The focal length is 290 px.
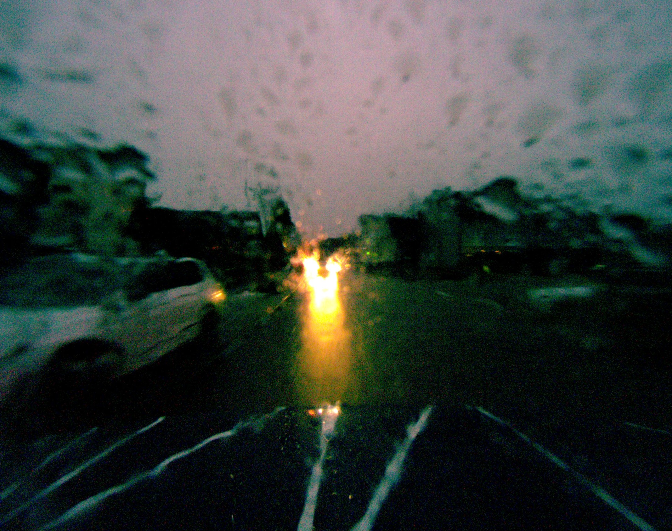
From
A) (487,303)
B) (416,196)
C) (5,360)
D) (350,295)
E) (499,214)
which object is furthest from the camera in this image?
(499,214)

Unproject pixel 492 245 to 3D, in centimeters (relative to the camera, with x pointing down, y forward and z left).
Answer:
(-243, 3499, -1904)

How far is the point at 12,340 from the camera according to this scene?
7.69ft

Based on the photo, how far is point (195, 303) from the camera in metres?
4.73

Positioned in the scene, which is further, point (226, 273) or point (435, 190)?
point (435, 190)

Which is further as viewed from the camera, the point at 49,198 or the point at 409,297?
the point at 49,198

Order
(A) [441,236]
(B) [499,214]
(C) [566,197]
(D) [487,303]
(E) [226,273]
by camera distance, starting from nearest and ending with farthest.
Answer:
(D) [487,303] < (E) [226,273] < (B) [499,214] < (A) [441,236] < (C) [566,197]

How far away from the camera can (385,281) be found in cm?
1945

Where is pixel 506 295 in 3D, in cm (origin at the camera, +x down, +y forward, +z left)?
(114, 1089, -642)

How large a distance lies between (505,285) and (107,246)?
93.0ft

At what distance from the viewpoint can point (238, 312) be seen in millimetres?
9137

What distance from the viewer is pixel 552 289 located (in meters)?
12.7

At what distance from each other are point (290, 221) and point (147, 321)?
4371 centimetres

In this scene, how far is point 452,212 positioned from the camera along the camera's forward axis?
36.3 metres

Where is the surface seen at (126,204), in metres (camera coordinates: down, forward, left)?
(-5.37, 25.11, 18.53)

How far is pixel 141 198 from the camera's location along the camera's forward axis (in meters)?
32.1

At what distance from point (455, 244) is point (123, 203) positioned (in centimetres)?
3523

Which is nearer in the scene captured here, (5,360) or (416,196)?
(5,360)

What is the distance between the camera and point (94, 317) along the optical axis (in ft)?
9.47

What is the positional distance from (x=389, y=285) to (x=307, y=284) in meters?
5.93

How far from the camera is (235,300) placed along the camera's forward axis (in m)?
11.2

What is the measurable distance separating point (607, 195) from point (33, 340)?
15.8 metres

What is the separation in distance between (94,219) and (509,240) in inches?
1660
